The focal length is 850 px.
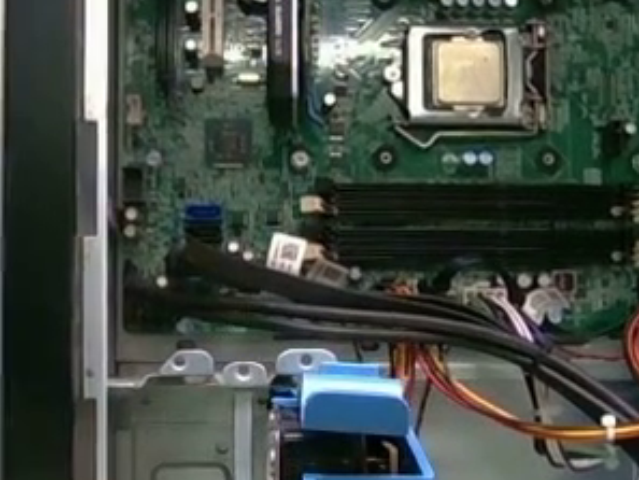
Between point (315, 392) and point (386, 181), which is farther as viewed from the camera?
point (386, 181)

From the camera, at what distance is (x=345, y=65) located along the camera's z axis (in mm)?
400

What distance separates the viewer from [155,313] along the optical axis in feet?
1.171

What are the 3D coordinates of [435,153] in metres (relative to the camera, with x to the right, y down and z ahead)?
(0.052, -0.038, 0.396)

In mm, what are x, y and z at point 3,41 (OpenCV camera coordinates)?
(-85, -53, 233)

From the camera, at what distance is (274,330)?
1.029 feet

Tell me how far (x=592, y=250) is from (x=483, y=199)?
0.180 feet

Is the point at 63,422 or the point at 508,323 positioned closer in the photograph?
the point at 63,422

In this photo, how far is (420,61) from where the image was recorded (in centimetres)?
39.9

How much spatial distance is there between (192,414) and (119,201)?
0.333ft

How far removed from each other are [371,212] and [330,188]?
0.069 feet

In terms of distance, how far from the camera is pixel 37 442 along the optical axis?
21.6 cm

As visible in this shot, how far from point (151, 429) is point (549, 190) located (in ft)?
0.693

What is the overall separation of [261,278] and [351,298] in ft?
0.112

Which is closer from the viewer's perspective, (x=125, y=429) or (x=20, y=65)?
(x=20, y=65)

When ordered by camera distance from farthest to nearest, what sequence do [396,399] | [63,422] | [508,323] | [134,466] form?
[134,466], [508,323], [63,422], [396,399]

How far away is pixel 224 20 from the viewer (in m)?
0.396

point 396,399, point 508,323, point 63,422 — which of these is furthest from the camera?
point 508,323

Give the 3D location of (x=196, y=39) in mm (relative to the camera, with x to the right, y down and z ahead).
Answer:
(-55, -89, 393)

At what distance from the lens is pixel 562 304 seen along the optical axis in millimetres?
375

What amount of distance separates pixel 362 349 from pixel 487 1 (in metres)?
0.178

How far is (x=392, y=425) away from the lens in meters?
0.126

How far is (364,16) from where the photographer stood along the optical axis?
1.329 feet
